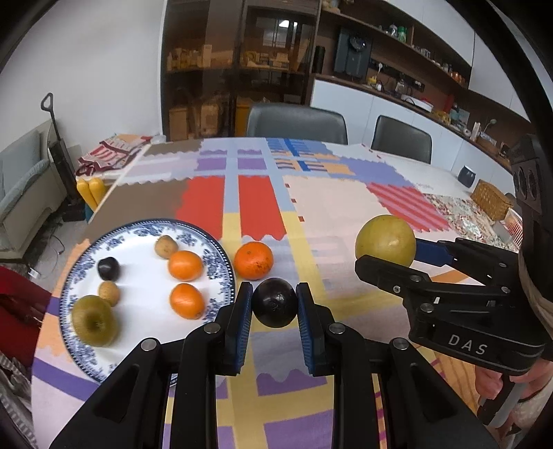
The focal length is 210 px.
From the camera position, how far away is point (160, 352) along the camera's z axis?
0.203 feet

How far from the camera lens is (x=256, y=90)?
1.099 meters

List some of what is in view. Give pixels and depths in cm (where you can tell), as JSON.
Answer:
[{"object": "dark round fruit", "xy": [275, 303], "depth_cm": 10.2}, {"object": "dark jar", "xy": [467, 175]}, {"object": "orange", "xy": [253, 260], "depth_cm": 20.6}, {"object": "small dark fruit", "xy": [108, 268], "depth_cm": 17.8}, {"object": "wicker basket", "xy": [491, 199]}, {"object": "green apple", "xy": [94, 321]}]

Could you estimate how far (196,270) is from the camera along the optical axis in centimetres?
20.2

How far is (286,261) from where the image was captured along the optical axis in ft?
0.817

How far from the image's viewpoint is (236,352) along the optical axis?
6.7 cm

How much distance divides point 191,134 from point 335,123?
90.7 centimetres

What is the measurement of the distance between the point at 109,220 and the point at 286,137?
1.858 ft

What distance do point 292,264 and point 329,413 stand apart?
168mm

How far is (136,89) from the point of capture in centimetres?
97.2

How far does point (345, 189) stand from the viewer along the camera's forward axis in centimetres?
40.6

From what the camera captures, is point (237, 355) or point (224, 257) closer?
point (237, 355)

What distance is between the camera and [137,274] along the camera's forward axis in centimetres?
20.1

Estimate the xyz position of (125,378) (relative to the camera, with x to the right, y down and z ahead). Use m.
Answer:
(-0.048, 0.047, 0.044)

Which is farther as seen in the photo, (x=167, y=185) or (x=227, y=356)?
(x=167, y=185)

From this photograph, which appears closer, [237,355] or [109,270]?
[237,355]

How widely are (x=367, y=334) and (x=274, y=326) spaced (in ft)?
0.440

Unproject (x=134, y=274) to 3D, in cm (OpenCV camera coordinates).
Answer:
(-15.8, 4.5, 20.1)
